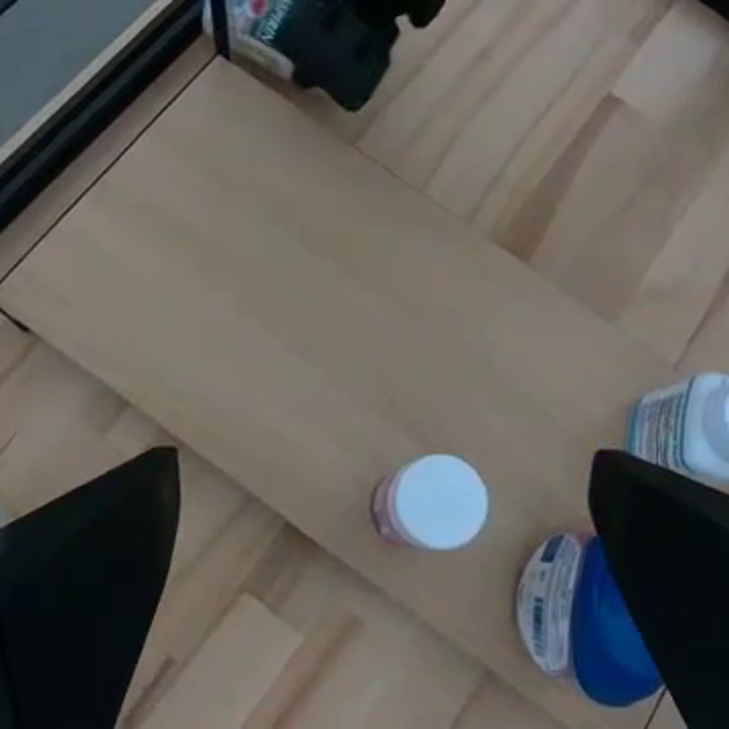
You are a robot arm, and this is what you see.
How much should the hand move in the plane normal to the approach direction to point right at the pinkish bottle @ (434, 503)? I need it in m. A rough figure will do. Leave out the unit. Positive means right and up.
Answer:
(0.03, -0.08)
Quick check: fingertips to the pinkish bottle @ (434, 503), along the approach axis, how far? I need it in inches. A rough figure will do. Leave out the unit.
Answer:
5
